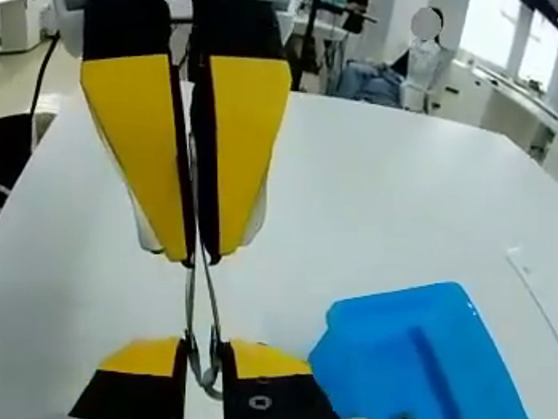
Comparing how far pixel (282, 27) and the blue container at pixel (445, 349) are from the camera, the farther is the blue container at pixel (445, 349).
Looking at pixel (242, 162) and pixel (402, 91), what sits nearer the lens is pixel (242, 162).
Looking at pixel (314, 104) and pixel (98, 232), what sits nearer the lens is pixel (98, 232).
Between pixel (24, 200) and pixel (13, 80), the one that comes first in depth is pixel (24, 200).
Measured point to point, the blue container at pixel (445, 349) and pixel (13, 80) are 3288 mm apart.
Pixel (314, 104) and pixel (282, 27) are 540 mm apart.
